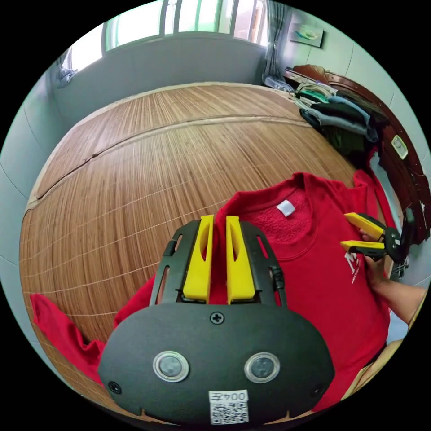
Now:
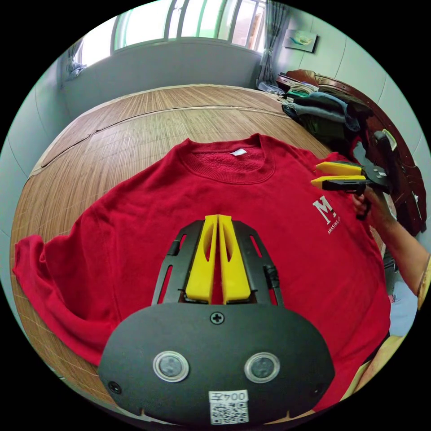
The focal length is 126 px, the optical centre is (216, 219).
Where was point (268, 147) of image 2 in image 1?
[311, 189]
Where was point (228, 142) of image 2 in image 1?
[274, 190]
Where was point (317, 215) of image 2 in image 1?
[347, 269]
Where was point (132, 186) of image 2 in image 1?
hidden
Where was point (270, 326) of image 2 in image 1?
on the gripper
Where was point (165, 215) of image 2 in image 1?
hidden
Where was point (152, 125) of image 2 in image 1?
[167, 152]
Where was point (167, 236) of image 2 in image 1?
hidden
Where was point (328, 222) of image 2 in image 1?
[353, 272]
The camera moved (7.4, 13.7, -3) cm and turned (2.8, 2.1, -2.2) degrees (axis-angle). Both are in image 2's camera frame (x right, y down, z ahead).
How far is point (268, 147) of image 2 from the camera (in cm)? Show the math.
In image 1: (311, 189)
Lens distortion: too large to triangulate
Estimated depth ≈ 27.5 cm
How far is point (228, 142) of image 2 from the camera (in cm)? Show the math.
In image 1: (274, 190)
Lens distortion: too large to triangulate
Estimated depth ≈ 26.1 cm
